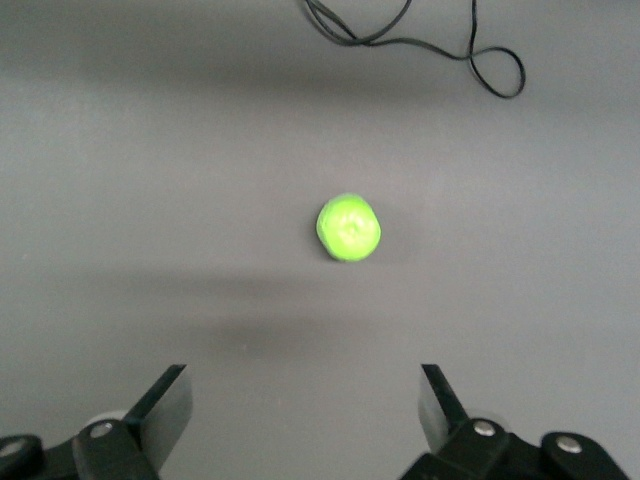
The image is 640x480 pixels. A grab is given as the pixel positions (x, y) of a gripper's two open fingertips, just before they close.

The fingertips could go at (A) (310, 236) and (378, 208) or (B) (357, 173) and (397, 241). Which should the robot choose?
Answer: A

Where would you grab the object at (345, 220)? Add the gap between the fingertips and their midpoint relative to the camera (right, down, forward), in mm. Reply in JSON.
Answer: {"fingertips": [[317, 252], [377, 201]], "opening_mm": 86, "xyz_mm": [27, -16, 430]}

